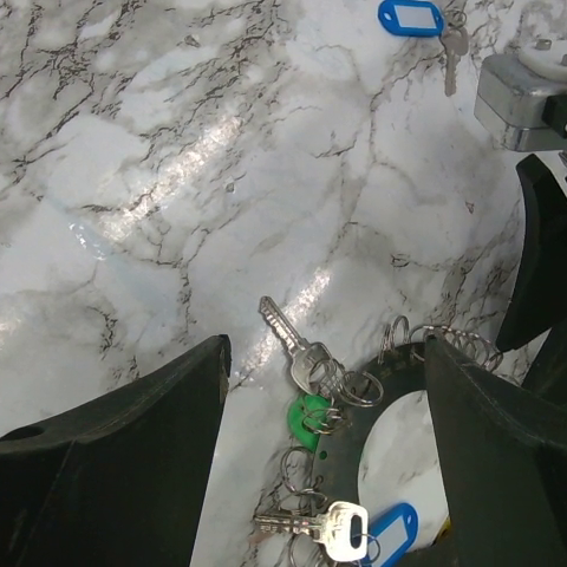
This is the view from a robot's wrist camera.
To set a cup down as far from the blue-tagged key seen at (396, 528) as possible, which side of the image should it go on, left or right?
Left.
If an object sitting exactly at the photo's centre swapped places with the blue tag seen at (396, 18), which way would the blue tag seen at (396, 18) move, right or left?
Left.
